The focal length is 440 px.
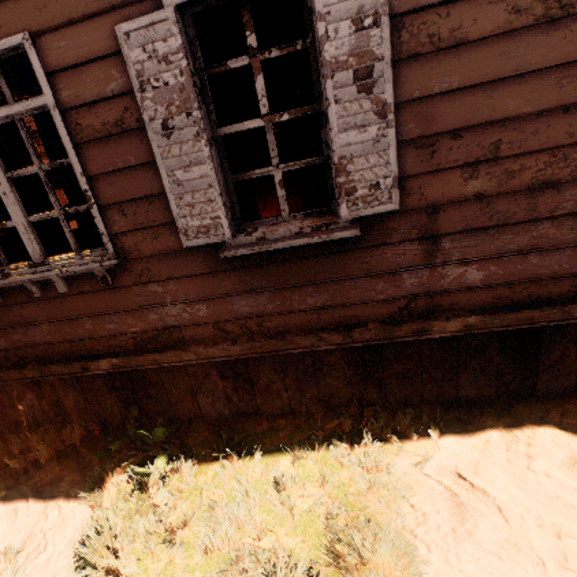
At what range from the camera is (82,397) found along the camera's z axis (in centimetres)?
408

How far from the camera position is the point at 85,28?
261cm

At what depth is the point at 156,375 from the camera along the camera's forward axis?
12.8 ft

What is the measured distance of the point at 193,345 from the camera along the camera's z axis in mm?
3533

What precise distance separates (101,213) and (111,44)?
1069 mm

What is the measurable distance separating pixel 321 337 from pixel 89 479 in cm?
237

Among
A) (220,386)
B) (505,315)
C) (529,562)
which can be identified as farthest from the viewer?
(220,386)

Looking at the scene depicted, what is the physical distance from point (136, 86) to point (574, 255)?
2988mm

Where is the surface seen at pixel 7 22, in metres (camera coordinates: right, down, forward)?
(-1.71, -1.60, 2.59)

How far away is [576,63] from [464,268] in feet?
4.06

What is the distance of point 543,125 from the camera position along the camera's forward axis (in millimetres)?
2782

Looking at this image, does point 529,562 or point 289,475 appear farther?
point 289,475

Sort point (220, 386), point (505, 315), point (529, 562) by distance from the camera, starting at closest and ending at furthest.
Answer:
point (529, 562) → point (505, 315) → point (220, 386)

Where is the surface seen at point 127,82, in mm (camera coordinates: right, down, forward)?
(-1011, -1265, 2720)

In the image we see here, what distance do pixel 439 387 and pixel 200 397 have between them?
210 centimetres

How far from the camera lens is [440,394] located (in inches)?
150

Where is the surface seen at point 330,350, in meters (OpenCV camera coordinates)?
(0.32, 0.53, 3.68)

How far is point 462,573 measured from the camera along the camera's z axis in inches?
101

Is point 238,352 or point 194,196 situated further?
point 238,352

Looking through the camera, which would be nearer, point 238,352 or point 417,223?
point 417,223

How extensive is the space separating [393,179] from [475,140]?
1.63ft

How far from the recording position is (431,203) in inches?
118

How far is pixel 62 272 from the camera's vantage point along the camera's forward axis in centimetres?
323
